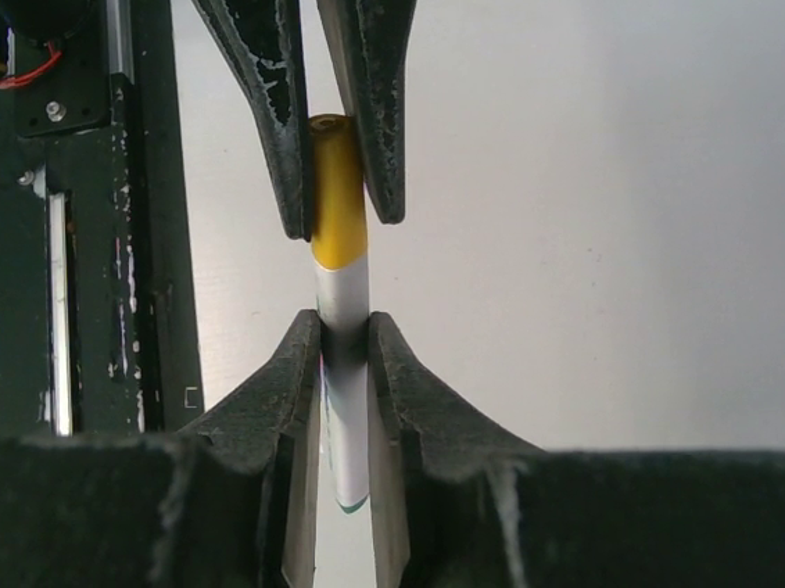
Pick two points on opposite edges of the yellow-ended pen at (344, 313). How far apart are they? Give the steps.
Physical size ≈ 1.1 cm
Endpoints: (319, 314), (367, 313)
Apparent size = √((367 − 319)² + (314 − 313)²) = 48 px
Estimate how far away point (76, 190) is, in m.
0.426
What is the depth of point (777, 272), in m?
0.367
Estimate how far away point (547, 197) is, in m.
0.393
